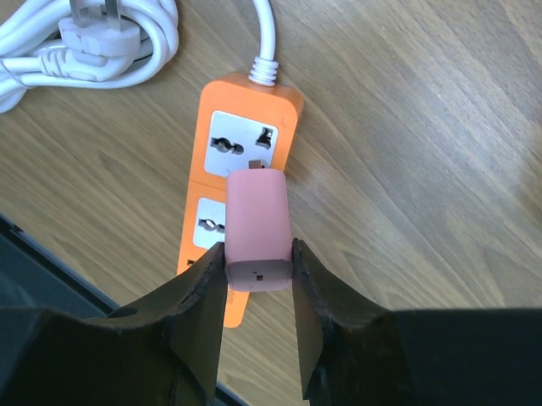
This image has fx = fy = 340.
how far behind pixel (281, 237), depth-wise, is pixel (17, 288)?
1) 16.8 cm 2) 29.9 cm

1)

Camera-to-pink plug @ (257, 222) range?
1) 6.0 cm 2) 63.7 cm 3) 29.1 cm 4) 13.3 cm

4)

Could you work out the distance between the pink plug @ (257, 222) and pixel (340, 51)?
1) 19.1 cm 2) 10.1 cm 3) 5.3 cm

2)

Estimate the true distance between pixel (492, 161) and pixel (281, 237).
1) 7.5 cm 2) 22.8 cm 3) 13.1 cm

3)

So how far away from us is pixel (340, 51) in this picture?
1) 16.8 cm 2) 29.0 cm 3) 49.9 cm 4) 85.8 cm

1)

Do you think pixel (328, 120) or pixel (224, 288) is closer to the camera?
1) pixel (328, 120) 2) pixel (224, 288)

2)

